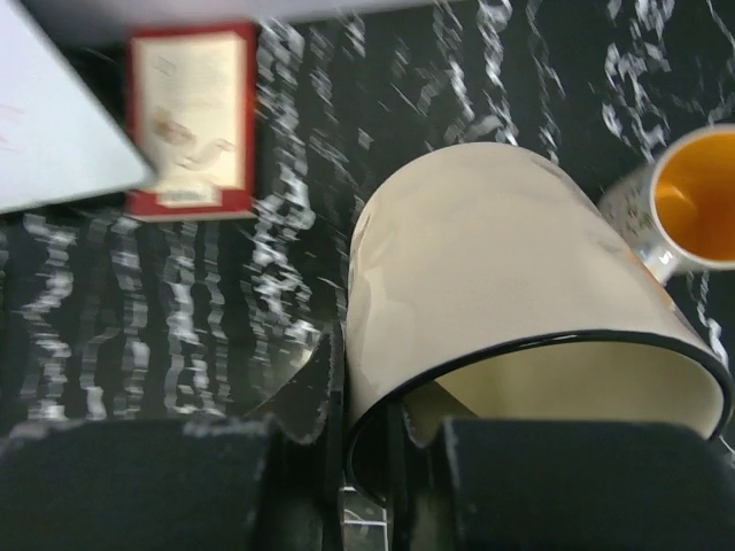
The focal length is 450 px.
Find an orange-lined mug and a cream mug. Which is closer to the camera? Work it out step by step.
Orange-lined mug: at (672, 209), depth ≈ 38.4 cm
Cream mug: at (498, 295), depth ≈ 9.3 cm
Comparison: 9.3 < 38.4
Closer: cream mug
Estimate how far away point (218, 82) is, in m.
0.450
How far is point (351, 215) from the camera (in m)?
0.439
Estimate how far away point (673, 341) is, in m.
0.088
